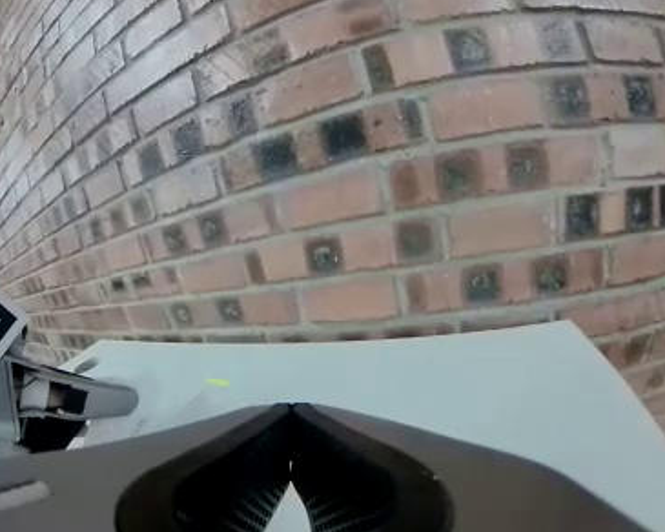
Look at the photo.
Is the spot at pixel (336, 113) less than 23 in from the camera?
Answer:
yes
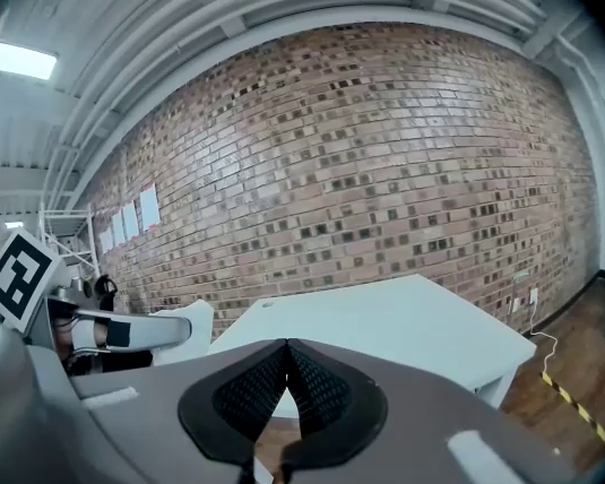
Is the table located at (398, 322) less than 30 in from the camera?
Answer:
yes
